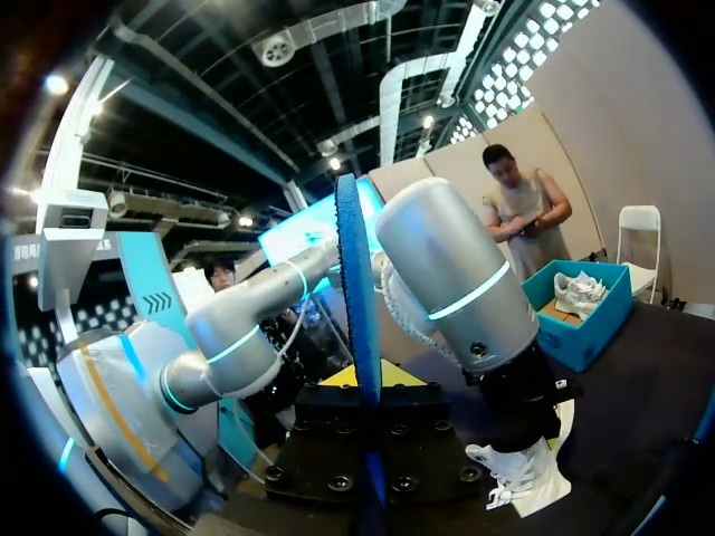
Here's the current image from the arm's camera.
Query: Is point (213, 233) in excess of 10ft from the lens?
A. No
B. Yes
Result: B
Query: Is point (517, 345) in excess of 0.3ft from the lens?
A. No
B. Yes
Result: B
Query: Is point (345, 360) in excess of 3ft from the lens?
A. Yes
B. No
Result: A
Query: Is point (227, 218) in excess of 10ft from the lens?
A. Yes
B. No
Result: A
